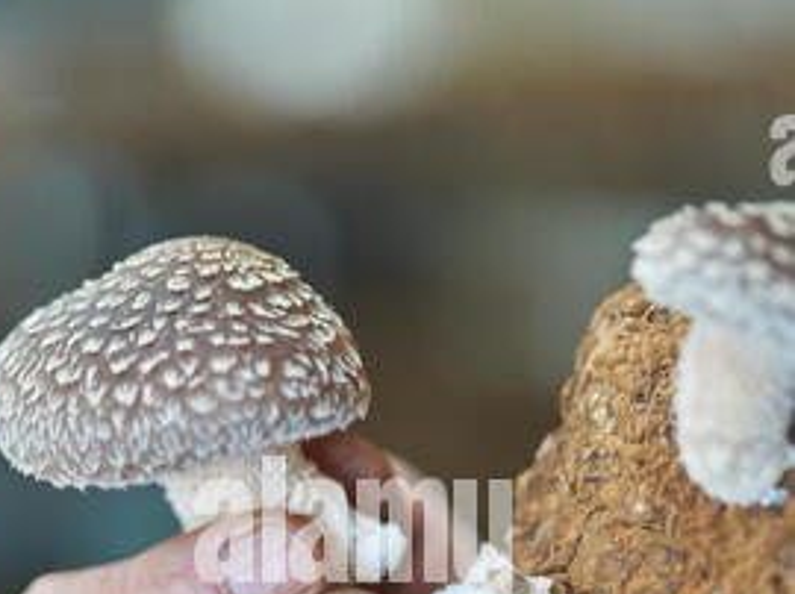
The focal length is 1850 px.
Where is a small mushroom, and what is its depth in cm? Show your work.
Position in the image: (189, 392)
Edges: (7, 339), (401, 533)
Span in pixels = sqrt((401 - 7)^2 + (533 - 339)^2) = 439 px
Real span ≈ 5.9 cm
Distance = focal length * real span / span in pixels = 1850 * 5.9 / 439 = 24.9 cm
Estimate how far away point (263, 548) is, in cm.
26.6
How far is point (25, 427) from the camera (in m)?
0.25
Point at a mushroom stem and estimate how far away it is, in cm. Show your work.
Position in the image: (290, 495)
Edges: (175, 474), (404, 548)
Span in pixels = sqrt((404 - 175)^2 + (548 - 474)^2) = 241 px
Real span ≈ 3.5 cm
Distance = focal length * real span / span in pixels = 1850 * 3.5 / 241 = 26.9 cm
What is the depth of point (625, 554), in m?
0.24
